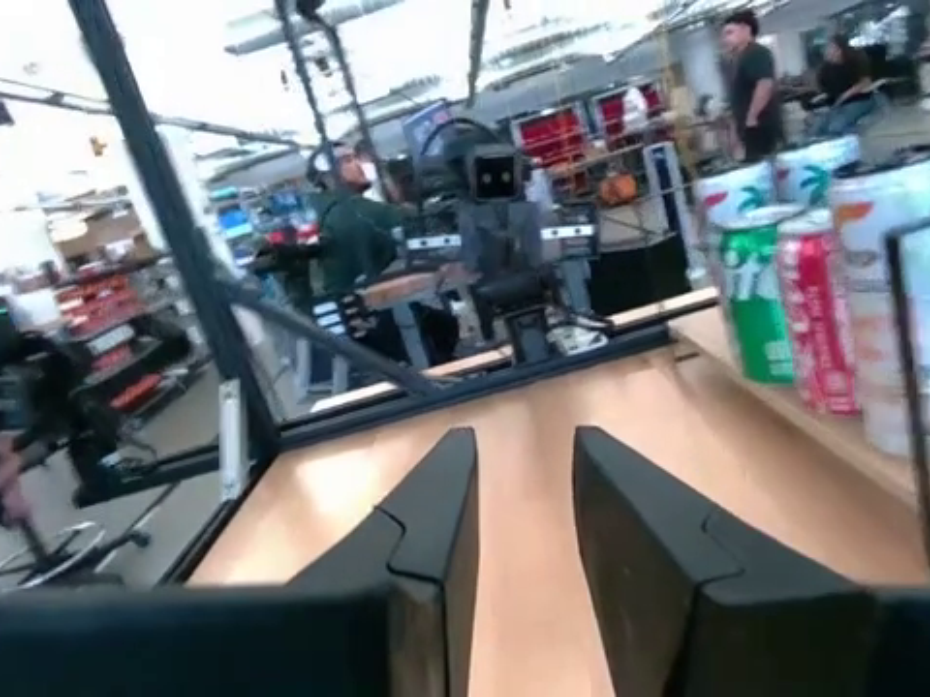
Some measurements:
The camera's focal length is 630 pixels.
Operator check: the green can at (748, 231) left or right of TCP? Going by the photo, right.
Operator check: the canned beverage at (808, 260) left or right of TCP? Going by the photo, right.
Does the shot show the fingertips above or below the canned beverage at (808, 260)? In the shot, the fingertips are below the canned beverage at (808, 260).
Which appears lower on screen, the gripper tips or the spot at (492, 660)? The spot at (492, 660) is lower in the shot.
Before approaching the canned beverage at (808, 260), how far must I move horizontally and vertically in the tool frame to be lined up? The gripper should go 7.3 inches right and 0.9 inches down.
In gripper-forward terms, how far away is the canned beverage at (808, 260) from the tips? About 10.2 inches along the axis.
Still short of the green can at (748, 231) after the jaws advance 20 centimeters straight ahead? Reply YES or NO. YES.
